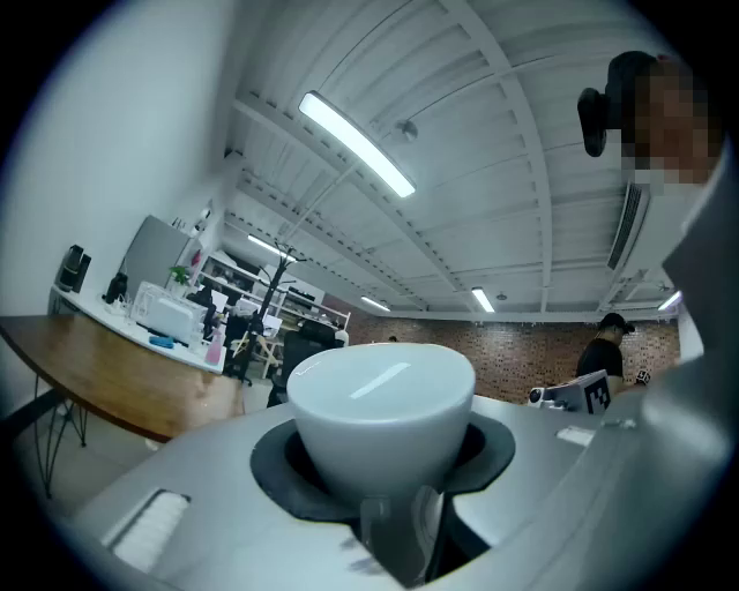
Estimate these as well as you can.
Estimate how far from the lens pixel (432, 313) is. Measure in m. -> Around 4.930 m.
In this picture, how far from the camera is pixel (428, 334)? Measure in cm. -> Around 483.8 cm.
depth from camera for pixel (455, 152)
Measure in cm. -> Around 119.2 cm.
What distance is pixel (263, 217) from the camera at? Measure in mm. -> Around 2923 mm.
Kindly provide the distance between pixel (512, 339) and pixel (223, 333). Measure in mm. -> Around 4786 mm.
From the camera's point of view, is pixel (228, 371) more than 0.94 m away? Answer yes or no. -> Yes.
